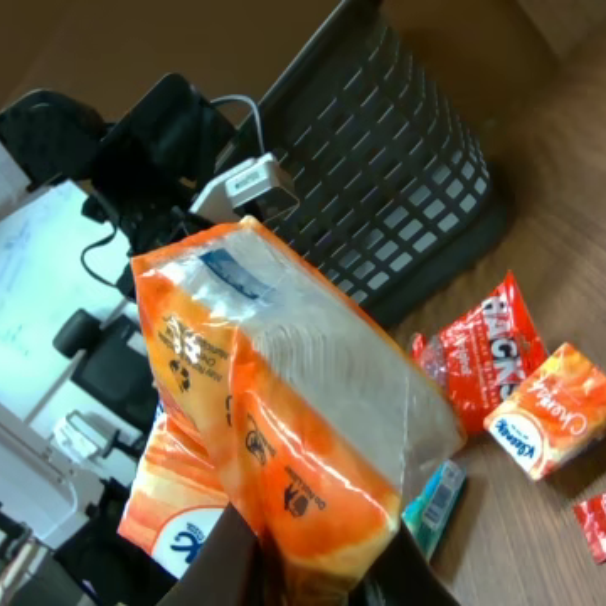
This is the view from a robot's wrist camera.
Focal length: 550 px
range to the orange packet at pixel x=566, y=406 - 32.0 centimetres
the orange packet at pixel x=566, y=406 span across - 5.0 centimetres
